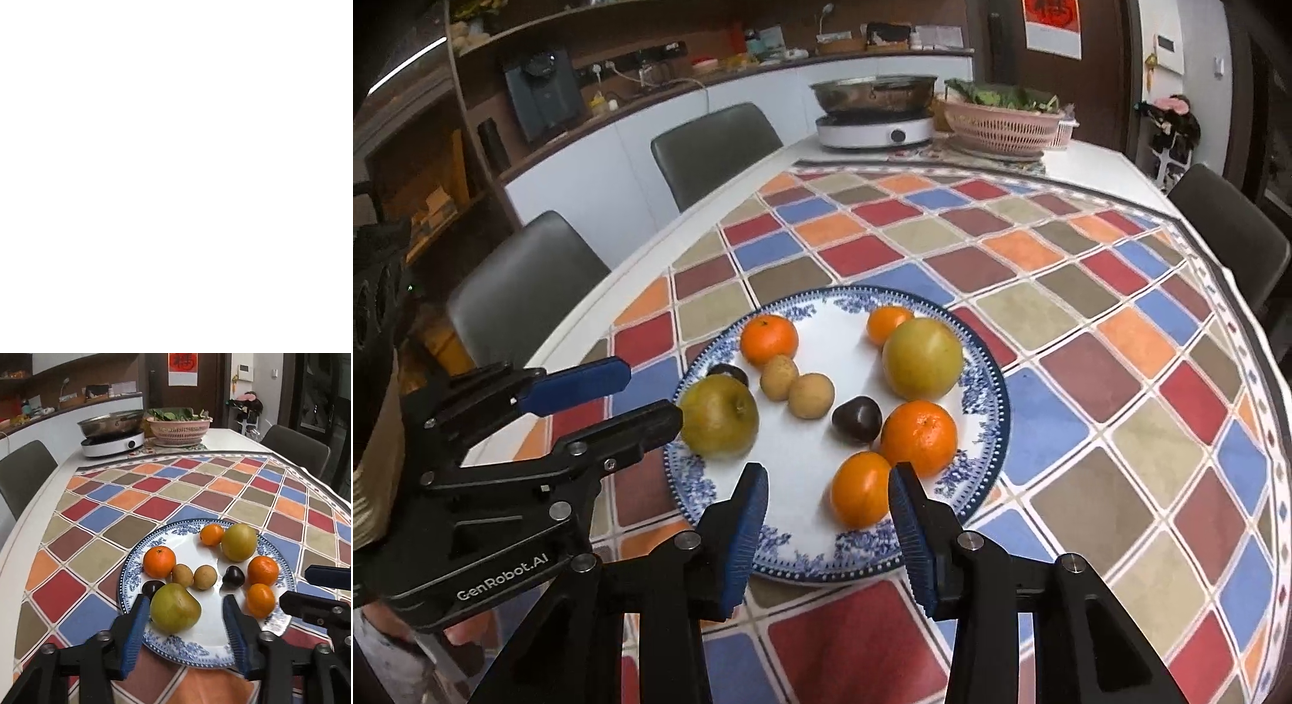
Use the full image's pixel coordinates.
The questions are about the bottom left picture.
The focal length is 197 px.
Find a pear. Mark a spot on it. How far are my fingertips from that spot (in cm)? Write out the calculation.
Where the fingertips would meet: at (185, 601), depth: about 13.1 cm
Pear: at (175, 607), depth: about 17.1 cm
Forward = object depth - fingertip depth = 17.1 - 13.1 = 4.0 cm
Right of the fingertips: about -0.9 cm
Down from the fingertips: about 1.7 cm
Straight-line distance = sqrt(forward^2 + right^2 + down^2) = sqrt(4.0^2 + (-0.9)^2 + 1.7^2) = 4.4 cm
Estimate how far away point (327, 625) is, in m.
0.08
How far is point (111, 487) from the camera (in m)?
0.43
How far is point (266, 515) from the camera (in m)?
0.35
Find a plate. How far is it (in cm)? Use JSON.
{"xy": [136, 552], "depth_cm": 26.0}
